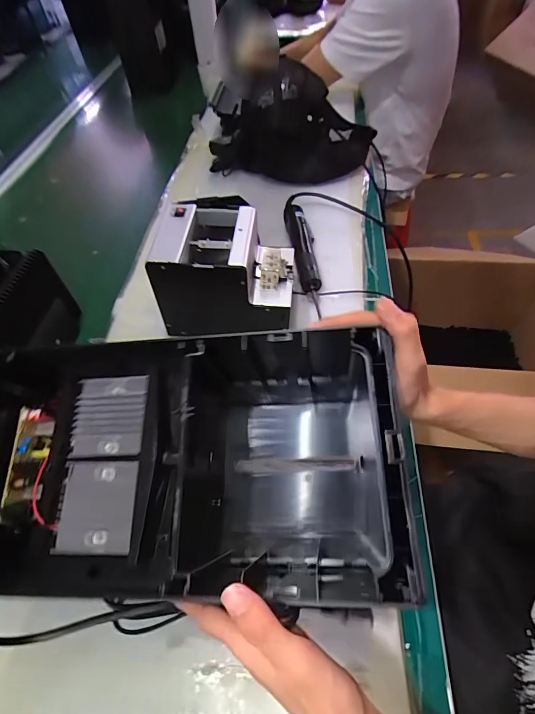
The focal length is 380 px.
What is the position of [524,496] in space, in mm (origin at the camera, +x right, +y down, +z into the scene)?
(263, 143, 386)

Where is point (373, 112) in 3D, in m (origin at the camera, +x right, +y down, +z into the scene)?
(0.312, -0.721, 1.112)

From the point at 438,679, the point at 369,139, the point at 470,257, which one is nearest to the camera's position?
the point at 438,679

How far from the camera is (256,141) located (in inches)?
31.54

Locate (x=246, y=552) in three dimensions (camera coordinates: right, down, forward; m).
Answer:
(-0.020, 0.191, 0.367)

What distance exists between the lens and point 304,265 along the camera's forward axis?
0.622 meters

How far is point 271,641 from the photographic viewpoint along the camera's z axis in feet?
0.703

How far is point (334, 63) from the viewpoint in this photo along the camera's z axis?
36.35 inches

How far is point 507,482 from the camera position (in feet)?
1.411

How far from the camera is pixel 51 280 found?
0.535 metres

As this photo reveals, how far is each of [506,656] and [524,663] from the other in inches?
0.66

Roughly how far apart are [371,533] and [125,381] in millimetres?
267

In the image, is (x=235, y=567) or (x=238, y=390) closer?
(x=235, y=567)

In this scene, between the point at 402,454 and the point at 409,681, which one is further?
the point at 409,681

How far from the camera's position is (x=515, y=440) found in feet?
1.172

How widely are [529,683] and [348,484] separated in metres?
0.205

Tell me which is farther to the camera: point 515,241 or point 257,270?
point 515,241

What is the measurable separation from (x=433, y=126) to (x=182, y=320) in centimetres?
103.5

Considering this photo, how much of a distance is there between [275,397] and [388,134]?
0.930 metres

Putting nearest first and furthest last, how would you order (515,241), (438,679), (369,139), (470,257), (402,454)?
1. (402,454)
2. (438,679)
3. (369,139)
4. (470,257)
5. (515,241)

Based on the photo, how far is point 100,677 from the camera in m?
0.332

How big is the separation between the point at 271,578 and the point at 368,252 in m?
0.554

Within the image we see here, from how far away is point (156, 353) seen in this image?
1.067 feet
